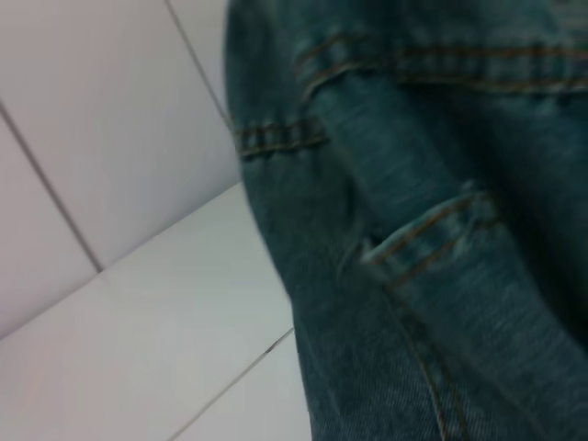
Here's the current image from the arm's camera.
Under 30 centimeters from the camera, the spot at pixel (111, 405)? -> no
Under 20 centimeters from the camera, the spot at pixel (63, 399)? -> no
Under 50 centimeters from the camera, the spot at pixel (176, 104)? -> no
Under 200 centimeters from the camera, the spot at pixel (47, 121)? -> yes
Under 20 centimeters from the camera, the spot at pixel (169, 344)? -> no
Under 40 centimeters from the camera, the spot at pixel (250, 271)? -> no
